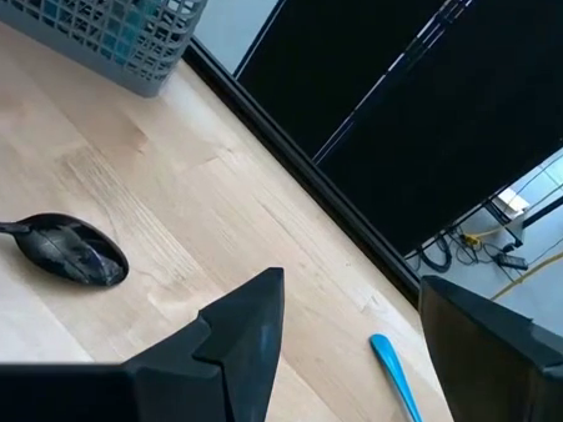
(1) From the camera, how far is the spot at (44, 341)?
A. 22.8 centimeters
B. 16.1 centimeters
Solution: A.
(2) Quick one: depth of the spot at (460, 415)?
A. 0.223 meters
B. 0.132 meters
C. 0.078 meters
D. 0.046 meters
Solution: C.
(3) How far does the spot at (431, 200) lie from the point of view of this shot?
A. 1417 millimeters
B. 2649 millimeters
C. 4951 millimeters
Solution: A.
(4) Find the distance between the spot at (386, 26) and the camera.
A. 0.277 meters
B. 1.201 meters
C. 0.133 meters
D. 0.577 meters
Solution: B.
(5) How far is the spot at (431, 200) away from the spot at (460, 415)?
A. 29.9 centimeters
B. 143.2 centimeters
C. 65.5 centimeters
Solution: B.
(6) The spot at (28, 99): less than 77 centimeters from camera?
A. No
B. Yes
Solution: B.
